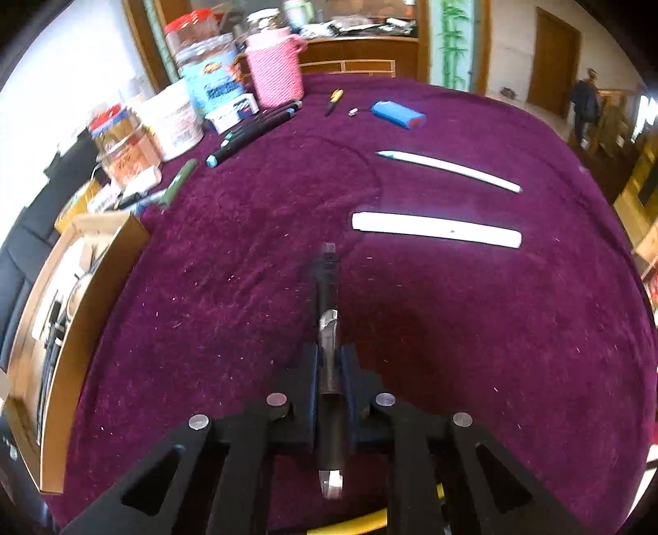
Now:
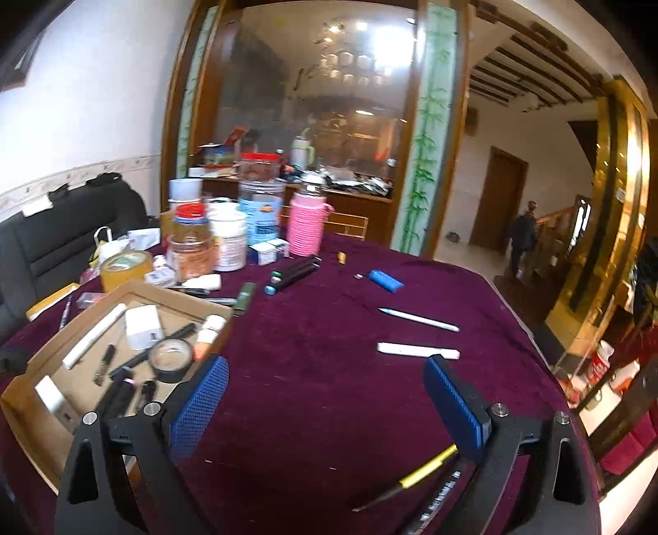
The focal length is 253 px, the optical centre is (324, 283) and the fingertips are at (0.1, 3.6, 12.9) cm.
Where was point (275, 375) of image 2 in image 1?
[171, 296]
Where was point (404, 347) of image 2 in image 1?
[409, 221]
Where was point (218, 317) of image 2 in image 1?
[121, 228]
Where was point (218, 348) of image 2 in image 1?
[120, 270]
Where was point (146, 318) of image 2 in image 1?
[74, 257]
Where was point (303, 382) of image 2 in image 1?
[204, 304]
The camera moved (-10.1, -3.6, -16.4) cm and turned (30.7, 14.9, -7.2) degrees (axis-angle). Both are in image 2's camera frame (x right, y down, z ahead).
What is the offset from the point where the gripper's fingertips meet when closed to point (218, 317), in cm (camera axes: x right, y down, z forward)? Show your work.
Match in image 1: (121, 228)
Lens distortion: too large to triangulate
Estimated depth ~ 29.8 cm
Right of the camera ~ -13.5 cm
Down from the camera ~ 4.3 cm
From the fingertips = (right, down, depth) - fingertips = (-13.5, 4.3, 29.8) - (0.1, 3.6, 12.9) = (-13.6, 0.7, 16.9) cm
Between the fingers? no
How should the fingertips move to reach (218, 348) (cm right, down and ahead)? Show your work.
Match in image 1: (120, 270)
Lens distortion: too large to triangulate
Estimated depth ~ 27.4 cm
Right of the camera ~ -12.5 cm
Down from the camera ~ 7.7 cm
From the fingertips = (right, down, depth) - fingertips = (-12.5, 7.7, 27.4) - (0.1, 3.6, 12.9) = (-12.6, 4.1, 14.5) cm
Between the fingers? no
